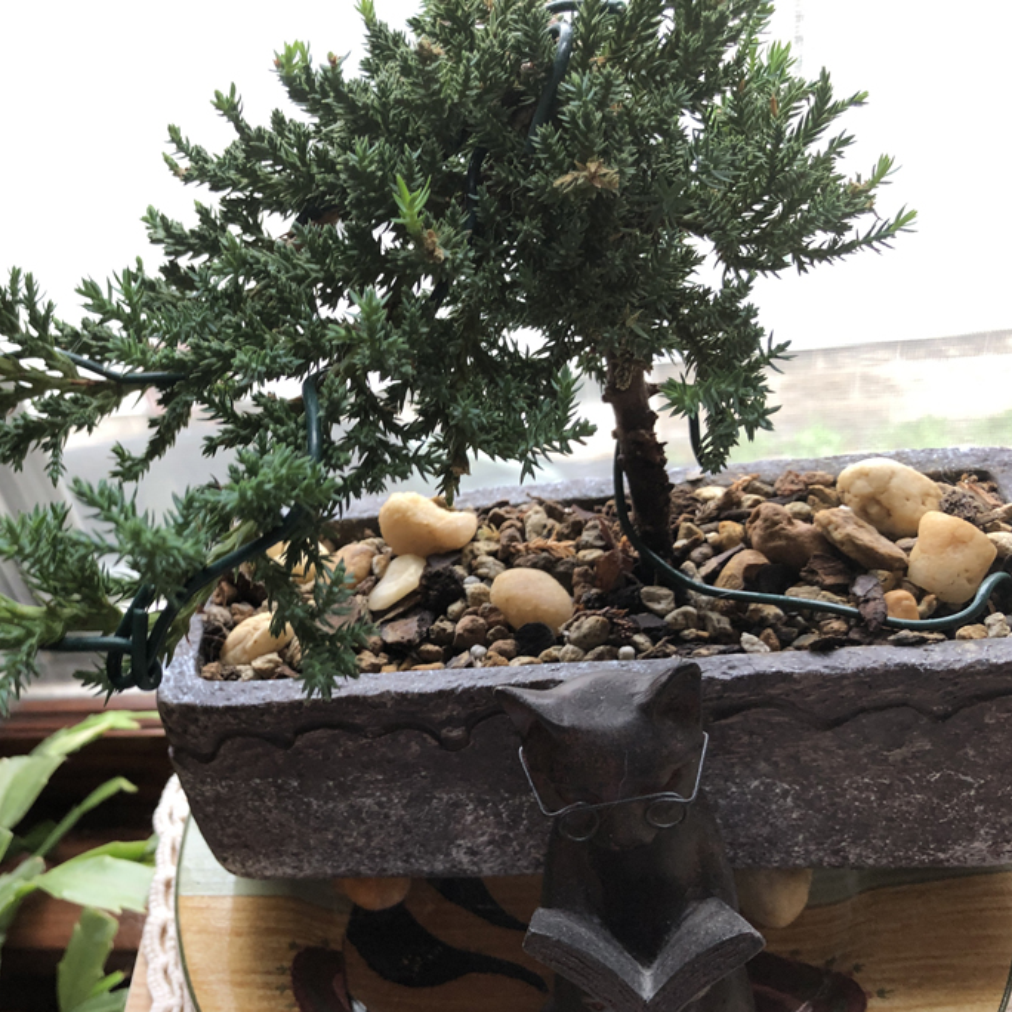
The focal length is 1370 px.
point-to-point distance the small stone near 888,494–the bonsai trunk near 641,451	2.4 inches
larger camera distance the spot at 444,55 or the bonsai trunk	the bonsai trunk
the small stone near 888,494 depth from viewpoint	13.1 inches
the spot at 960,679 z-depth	11.2 inches
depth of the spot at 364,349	9.8 inches
